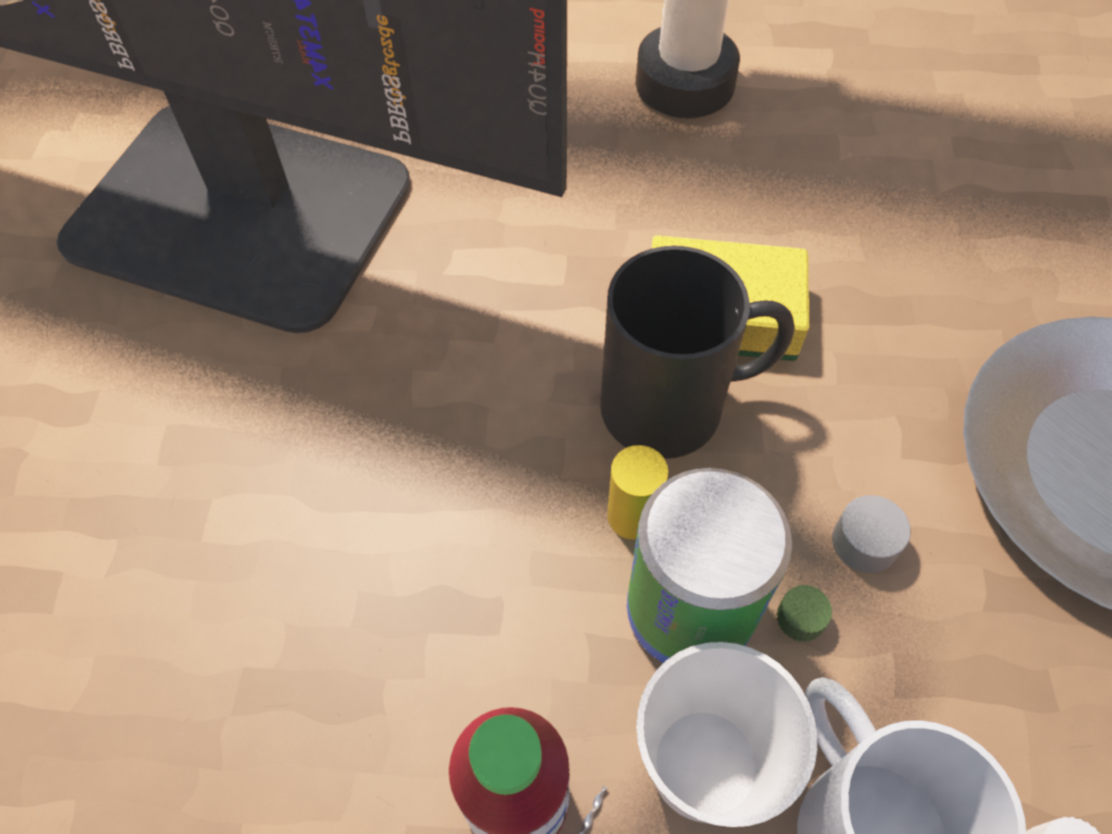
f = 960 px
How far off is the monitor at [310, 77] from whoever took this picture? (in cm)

56.1

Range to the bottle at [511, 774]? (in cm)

39.7

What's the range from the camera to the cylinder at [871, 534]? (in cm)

55.5

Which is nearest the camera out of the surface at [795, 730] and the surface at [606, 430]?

surface at [795, 730]

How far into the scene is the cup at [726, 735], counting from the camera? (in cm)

51.8

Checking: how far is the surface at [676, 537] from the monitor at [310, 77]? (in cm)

33.9

